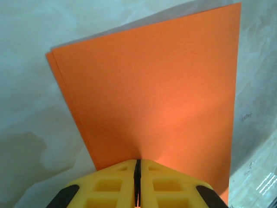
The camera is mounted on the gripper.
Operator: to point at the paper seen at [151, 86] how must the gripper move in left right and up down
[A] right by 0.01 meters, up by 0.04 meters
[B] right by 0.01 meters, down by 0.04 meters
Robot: A
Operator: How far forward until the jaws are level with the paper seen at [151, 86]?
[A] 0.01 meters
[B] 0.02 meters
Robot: A
